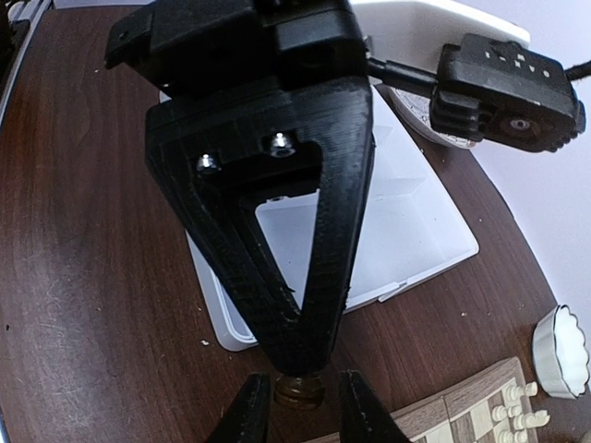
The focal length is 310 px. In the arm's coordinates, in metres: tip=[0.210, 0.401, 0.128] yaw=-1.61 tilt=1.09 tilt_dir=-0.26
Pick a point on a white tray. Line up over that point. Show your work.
White tray: pixel (416, 233)
Going straight down, the gripper lands at: (305, 386)
Offset right in the picture: about 0.180 m
Offset up in the picture: about 0.171 m
Picture right, in the arm's axes = (cos(yaw), sin(yaw)) = (cos(-1.61), sin(-1.61)) = (-0.039, -0.999)
Picture up, in the arm's axes = (-sin(yaw), cos(yaw)) = (0.999, -0.039)
Move = offset right * picture right + offset up * picture up = 0.180 * (-0.039, -0.999) + 0.171 * (0.999, -0.039) = (0.164, -0.186) m
New position = tip + move = (0.210, 0.401) + (0.164, -0.186) = (0.374, 0.215) m
Distance to move = sqrt(0.164^2 + (-0.186)^2) = 0.248 m
Lined up already (within 0.02 m)? 0.248 >= 0.02, so no
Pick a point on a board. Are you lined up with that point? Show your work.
Board: pixel (454, 415)
Going straight down, the gripper lands at: (305, 386)
Offset right in the picture: about 0.175 m
Offset up in the picture: about -0.023 m
Picture right, in the arm's axes = (cos(yaw), sin(yaw)) = (cos(-1.61), sin(-1.61)) = (-0.039, -0.999)
Picture up, in the arm's axes = (-sin(yaw), cos(yaw)) = (0.999, -0.039)
Move = offset right * picture right + offset up * picture up = 0.175 * (-0.039, -0.999) + (-0.023) * (0.999, -0.039) = (-0.030, -0.174) m
New position = tip + move = (0.210, 0.401) + (-0.030, -0.174) = (0.180, 0.227) m
Distance to move = sqrt((-0.030)^2 + (-0.174)^2) = 0.177 m
Lined up (within 0.02 m)? 0.177 >= 0.02, so no
